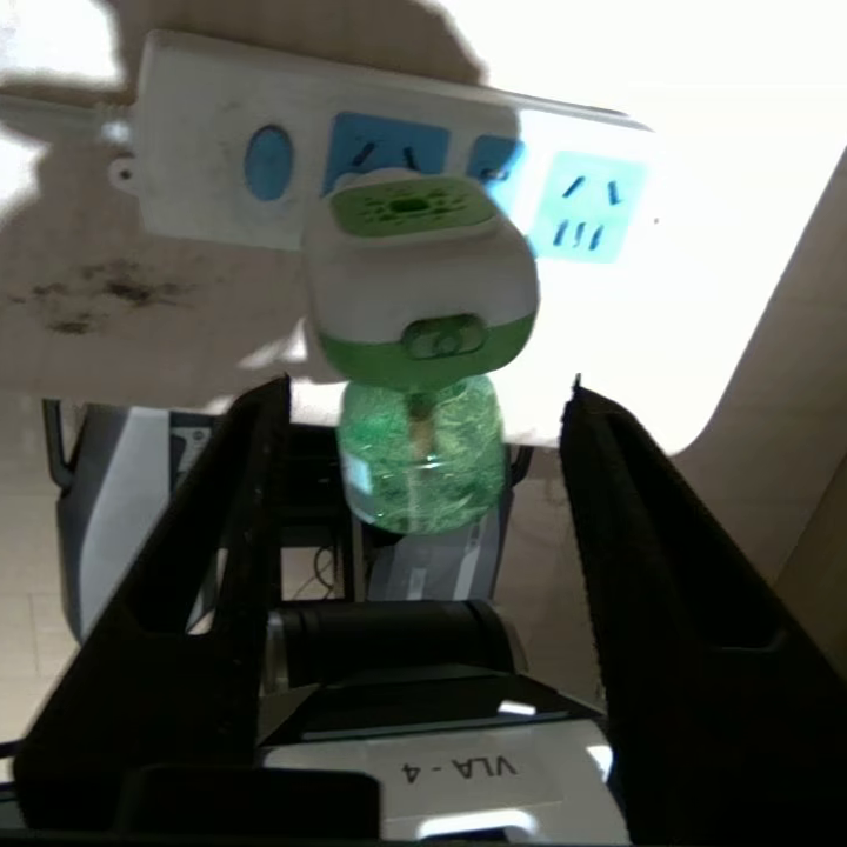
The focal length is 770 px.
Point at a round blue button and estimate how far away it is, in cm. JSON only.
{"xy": [267, 157], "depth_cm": 22.3}
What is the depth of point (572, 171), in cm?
23.9
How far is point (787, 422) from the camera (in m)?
1.227
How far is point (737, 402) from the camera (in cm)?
119.7
